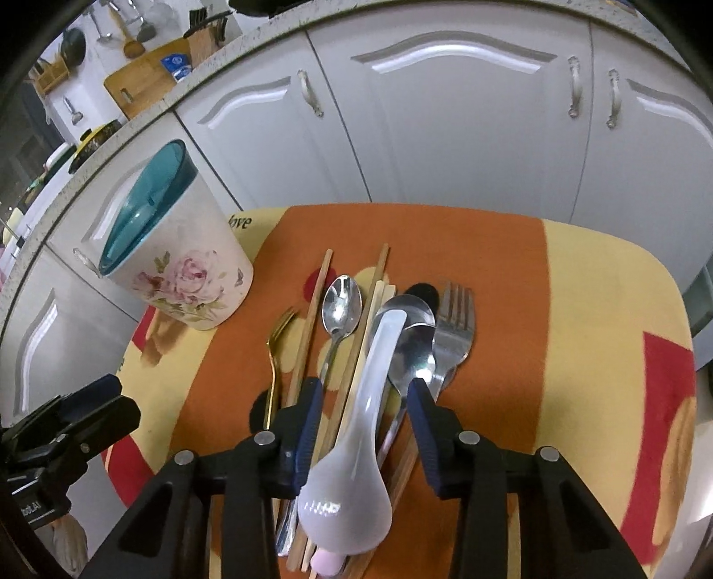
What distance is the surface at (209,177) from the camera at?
64.5 cm
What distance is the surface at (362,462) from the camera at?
11.8 cm
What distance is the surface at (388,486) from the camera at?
12.9 cm
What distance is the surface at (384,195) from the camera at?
56.9 cm
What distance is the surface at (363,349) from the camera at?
17.1 cm
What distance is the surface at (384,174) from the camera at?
51.6 cm
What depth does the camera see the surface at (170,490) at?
5.3 cm
